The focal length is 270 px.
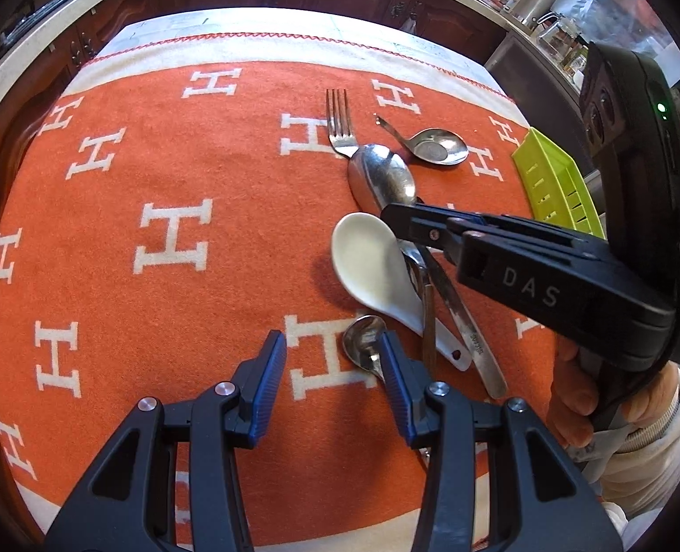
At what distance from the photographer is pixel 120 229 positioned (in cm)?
12.3

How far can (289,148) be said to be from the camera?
0.169 metres

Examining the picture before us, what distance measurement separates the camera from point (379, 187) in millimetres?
164

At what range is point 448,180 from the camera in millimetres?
204

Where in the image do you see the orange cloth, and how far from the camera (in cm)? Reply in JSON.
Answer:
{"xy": [173, 163], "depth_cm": 14.3}

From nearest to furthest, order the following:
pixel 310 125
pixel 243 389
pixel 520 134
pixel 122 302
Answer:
pixel 243 389, pixel 122 302, pixel 310 125, pixel 520 134

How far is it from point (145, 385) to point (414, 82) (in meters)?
0.362

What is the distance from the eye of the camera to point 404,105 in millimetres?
221

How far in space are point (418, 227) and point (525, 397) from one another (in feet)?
0.570

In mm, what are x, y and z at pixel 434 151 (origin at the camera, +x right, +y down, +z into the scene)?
(81, -105, 204)

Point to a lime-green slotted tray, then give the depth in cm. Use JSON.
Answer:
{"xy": [555, 180], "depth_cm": 19.6}

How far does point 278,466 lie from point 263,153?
189mm

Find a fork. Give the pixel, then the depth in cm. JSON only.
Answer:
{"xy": [340, 123], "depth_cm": 18.8}

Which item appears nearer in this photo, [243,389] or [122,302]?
[243,389]

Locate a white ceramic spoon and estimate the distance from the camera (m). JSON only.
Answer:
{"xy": [370, 260], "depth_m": 0.143}

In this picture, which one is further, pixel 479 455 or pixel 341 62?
pixel 341 62

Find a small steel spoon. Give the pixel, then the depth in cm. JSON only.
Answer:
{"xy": [363, 341], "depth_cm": 14.0}

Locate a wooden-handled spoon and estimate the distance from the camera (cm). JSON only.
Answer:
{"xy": [428, 330], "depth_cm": 14.8}

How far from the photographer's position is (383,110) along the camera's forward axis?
20.9 cm

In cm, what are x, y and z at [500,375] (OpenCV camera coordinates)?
(10.3, 6.5, 14.5)

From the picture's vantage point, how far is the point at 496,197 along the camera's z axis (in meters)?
0.220

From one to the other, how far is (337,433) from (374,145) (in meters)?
0.183

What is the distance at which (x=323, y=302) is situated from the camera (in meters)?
0.147
